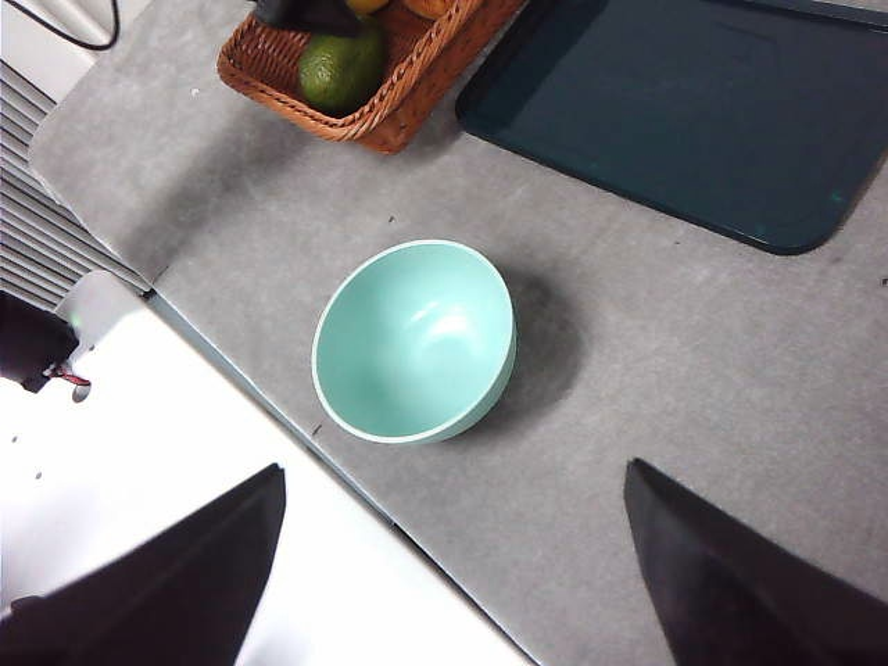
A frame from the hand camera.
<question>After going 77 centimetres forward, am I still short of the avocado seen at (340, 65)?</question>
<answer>no</answer>
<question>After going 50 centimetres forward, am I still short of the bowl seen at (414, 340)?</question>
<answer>no</answer>
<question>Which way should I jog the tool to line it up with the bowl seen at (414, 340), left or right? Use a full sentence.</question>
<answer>To line up with the bowl seen at (414, 340), the gripper must shift left.</answer>
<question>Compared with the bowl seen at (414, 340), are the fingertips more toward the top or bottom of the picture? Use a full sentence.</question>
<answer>The fingertips are nearer the bottom of the picture than the bowl seen at (414, 340).</answer>
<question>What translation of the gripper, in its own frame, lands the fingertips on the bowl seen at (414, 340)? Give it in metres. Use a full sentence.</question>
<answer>In the end effector's own frame, reaching the bowl seen at (414, 340) takes a move of 0.03 metres to the left, 0.08 metres down and 0.26 metres forward.</answer>
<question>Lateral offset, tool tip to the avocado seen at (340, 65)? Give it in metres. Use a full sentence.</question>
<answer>The lateral move that lines the hand up with the avocado seen at (340, 65) is 0.09 metres to the left.</answer>
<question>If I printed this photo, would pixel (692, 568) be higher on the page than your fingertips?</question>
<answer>No.</answer>
